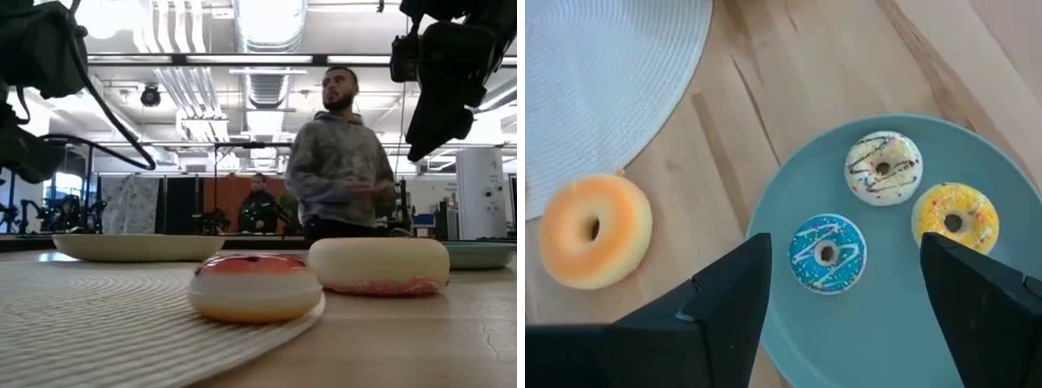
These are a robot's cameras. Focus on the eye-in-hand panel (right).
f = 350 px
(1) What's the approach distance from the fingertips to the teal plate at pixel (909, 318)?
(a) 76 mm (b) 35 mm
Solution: a
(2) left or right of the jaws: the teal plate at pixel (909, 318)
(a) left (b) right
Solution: b
